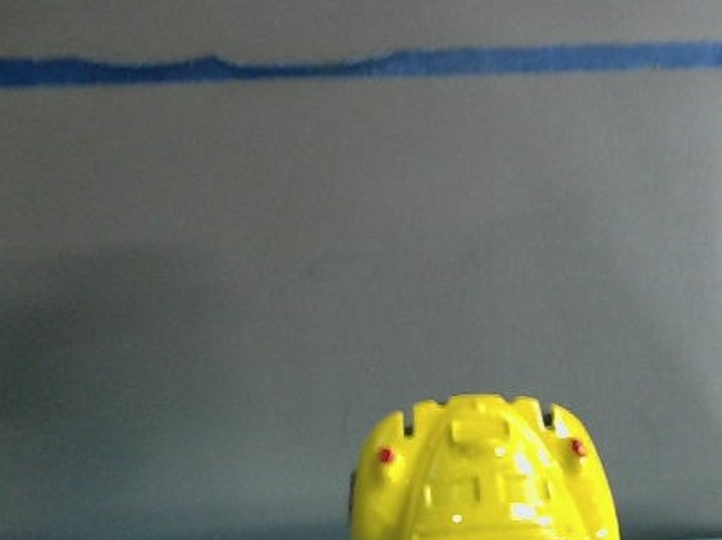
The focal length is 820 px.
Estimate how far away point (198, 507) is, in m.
0.287
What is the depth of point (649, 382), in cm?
30.3
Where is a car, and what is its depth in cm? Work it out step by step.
Location: (482, 503)
Opposite edges: (351, 517), (616, 517)
Apparent size = 616 - 351 = 265 px
Physical size ≈ 4.5 cm
Distance from the camera = focal length × physical size / apparent size = 820 × 4.5 / 265 = 13.9 cm
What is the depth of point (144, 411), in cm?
28.3
